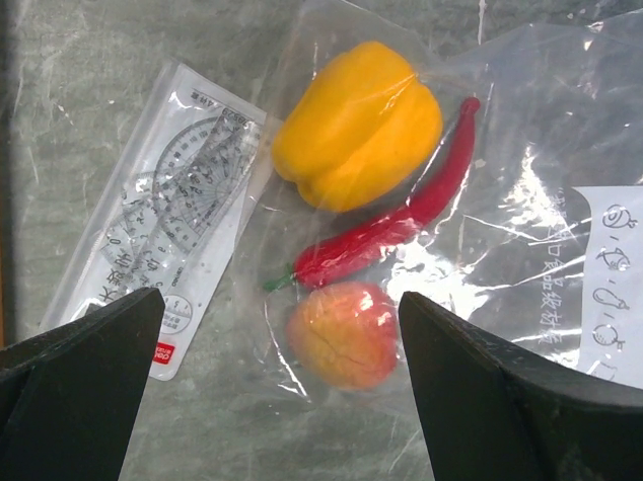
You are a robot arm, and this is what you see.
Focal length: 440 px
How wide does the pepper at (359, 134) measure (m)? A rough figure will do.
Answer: 0.08 meters
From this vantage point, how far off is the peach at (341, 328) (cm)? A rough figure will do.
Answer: 24 centimeters
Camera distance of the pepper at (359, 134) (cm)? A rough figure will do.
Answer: 21 centimeters
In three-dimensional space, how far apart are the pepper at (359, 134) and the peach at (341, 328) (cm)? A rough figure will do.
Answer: 10 centimeters
